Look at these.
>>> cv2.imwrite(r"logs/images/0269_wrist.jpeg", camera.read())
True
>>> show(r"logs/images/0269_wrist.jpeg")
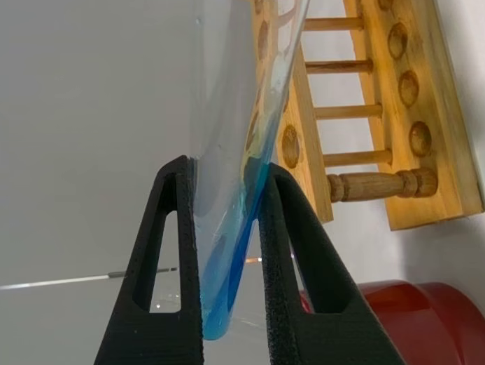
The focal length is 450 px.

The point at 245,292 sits 43.4 cm from the camera.
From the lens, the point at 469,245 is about 25.2 cm away.
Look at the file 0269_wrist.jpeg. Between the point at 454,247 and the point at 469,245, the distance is 1.1 cm.
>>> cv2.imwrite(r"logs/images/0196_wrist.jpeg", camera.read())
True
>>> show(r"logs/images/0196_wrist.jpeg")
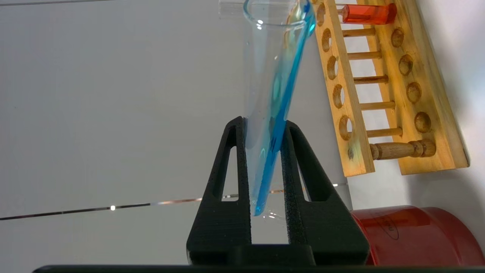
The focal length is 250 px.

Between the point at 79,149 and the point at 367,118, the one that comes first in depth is the point at 367,118.
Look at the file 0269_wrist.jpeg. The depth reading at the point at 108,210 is 42.0 cm.
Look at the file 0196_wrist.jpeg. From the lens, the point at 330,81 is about 23.6 cm away.
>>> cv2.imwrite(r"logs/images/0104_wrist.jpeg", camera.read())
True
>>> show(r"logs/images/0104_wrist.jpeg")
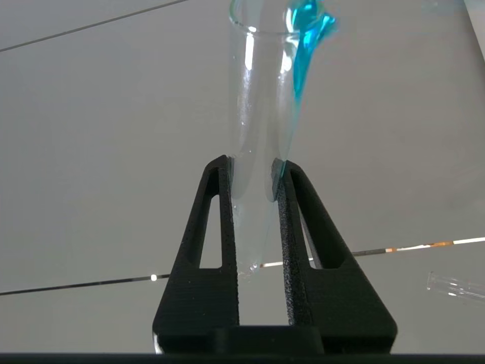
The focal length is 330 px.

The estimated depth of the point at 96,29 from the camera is 46.9 cm.
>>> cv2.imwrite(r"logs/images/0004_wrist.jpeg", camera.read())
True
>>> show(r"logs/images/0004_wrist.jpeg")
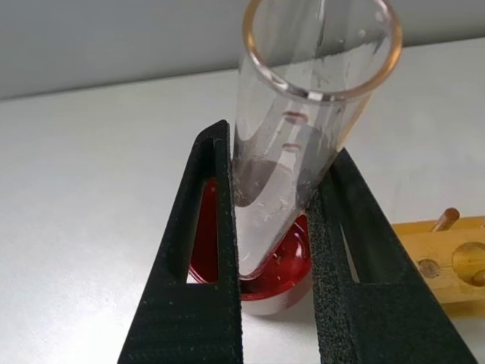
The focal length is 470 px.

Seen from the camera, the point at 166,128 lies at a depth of 40.7 cm.
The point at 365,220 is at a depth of 9.6 cm.
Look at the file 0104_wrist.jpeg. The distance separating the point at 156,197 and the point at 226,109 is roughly 15.2 cm.
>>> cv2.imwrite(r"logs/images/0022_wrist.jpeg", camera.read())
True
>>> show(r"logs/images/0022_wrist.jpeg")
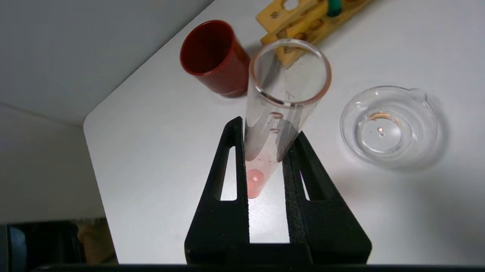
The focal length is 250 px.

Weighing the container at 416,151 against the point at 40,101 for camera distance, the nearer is the container at 416,151.
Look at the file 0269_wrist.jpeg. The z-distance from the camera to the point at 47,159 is 41.2 cm.
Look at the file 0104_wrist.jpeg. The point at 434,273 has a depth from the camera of 37.4 cm.
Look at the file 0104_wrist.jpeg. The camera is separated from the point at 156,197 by 43.2 cm.
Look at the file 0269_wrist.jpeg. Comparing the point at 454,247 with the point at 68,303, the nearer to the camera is the point at 454,247.
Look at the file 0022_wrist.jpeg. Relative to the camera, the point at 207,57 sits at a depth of 37.1 cm.
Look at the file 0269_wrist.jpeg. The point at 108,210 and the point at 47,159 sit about 7.6 cm from each other.
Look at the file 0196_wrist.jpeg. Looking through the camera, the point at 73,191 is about 39.8 cm away.
